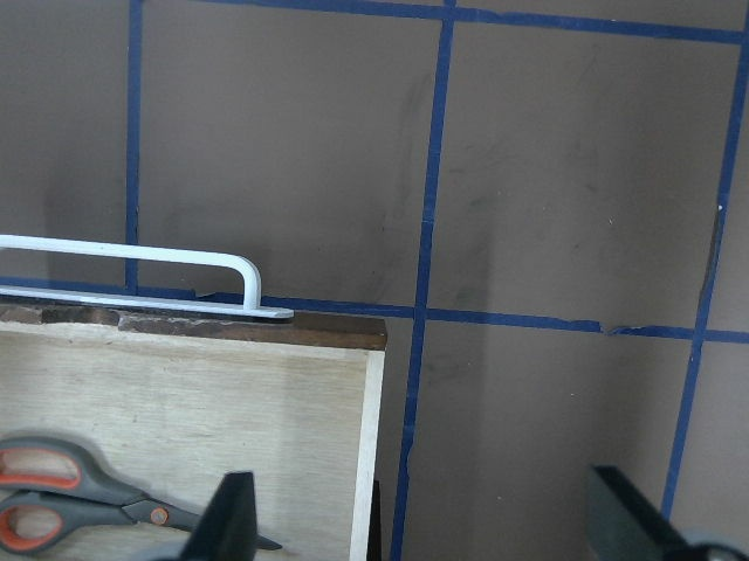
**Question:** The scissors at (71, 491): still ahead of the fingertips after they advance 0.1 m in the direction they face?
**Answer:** yes

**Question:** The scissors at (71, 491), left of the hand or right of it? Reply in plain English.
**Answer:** With respect to the fingers, the scissors at (71, 491) is located on the left.

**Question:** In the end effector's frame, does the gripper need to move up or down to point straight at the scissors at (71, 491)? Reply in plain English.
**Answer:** In the gripper's own frame, the vertical direction toward the scissors at (71, 491) is down.

